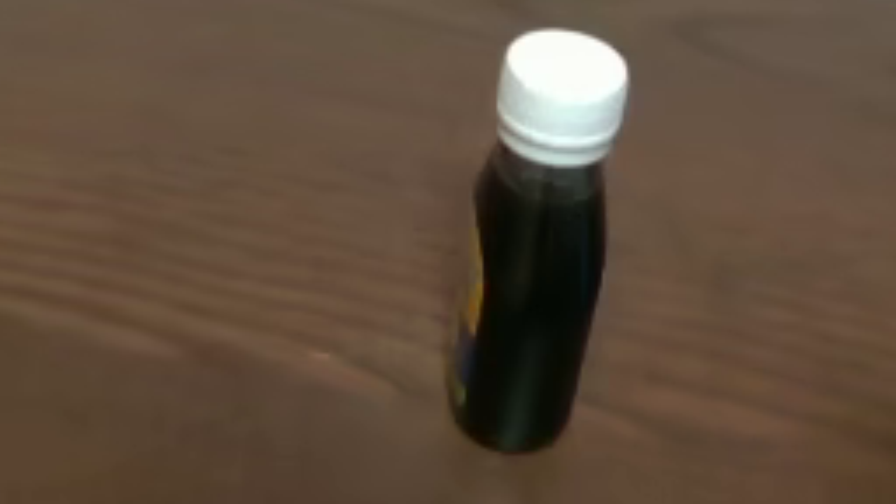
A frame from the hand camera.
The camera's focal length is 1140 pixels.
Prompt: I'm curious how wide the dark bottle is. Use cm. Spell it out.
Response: three centimetres

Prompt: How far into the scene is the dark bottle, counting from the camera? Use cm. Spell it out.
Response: twenty-eight centimetres

